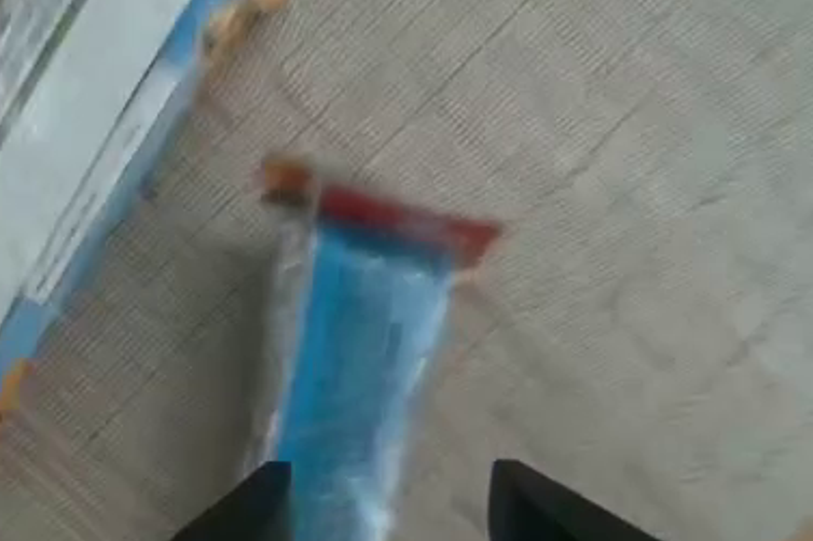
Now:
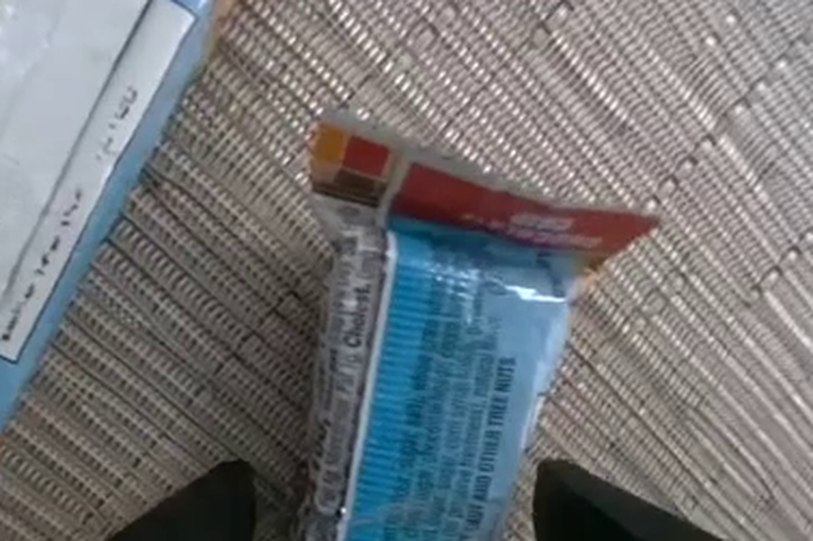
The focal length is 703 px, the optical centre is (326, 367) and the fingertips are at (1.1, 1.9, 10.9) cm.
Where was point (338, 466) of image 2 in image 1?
[272, 398]
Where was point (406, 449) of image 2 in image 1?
[322, 387]
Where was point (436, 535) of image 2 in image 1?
[345, 454]
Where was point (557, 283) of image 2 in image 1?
[437, 273]
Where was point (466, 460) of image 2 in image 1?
[367, 397]
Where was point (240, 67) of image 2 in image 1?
[217, 113]
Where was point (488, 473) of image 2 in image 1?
[382, 407]
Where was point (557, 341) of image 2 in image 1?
[439, 316]
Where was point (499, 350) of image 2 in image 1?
[390, 317]
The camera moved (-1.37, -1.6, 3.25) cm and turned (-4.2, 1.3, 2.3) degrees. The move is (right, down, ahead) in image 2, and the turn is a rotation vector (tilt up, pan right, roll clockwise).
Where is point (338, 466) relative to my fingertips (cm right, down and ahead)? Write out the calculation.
Same point in image 1: (272, 398)
Lens distortion: small
With the camera's turn undone = (272, 398) rotated by (4.2, -1.3, -2.3) degrees = (256, 349)
Disparity in y = 349 − 466 = -117 px
Pixels from centre = 349 − 367 = -18 px
Depth = (focal length × move down − pixels from centre × move ahead) ÷ disparity = (703 × (-1.6) − (-18) × 3.25) ÷ (-117) = (-1124.8 − (-58.5)) ÷ (-117) = -1066.3 ÷ (-117) = 9.1 cm
Right of the camera = (x − centre x) × depth ÷ focal length = (338 − 326) × 9.1 ÷ 703 = 0.2 cm
Down from the camera = (y − centre y) × depth ÷ focal length = (466 − 367) × 9.1 ÷ 703 = 1.3 cm
From the fingertips = (right, down, depth) − fingertips = (0.2, 1.3, 9.1) − (1.1, 1.9, 10.9) = (-0.9, -0.6, -1.8) cm
Between the fingers? maybe
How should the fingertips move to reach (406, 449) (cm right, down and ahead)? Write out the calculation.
Same point in image 1: (322, 387)
Lens distortion: small
With the camera's turn undone = (322, 387) rotated by (4.2, -1.3, -2.3) degrees = (306, 336)
Disparity in y = 336 − 449 = -113 px
Pixels from centre = 336 − 367 = -31 px
Depth = (focal length × move down − pixels from centre × move ahead) ÷ disparity = (703 × (-1.6) − (-31) × 3.25) ÷ (-113) = (-1124.8 − (-100.75)) ÷ (-113) = -1024.05 ÷ (-113) = 9.1 cm
Right of the camera = (x − centre x) × depth ÷ focal length = (406 − 326) × 9.1 ÷ 703 = 1.0 cm
Down from the camera = (y − centre y) × depth ÷ focal length = (449 − 367) × 9.1 ÷ 703 = 1.1 cm
From the fingertips = (right, down, depth) − fingertips = (1.0, 1.1, 9.1) − (1.1, 1.9, 10.9) = (-0.1, -0.8, -1.8) cm
Between the fingers? maybe
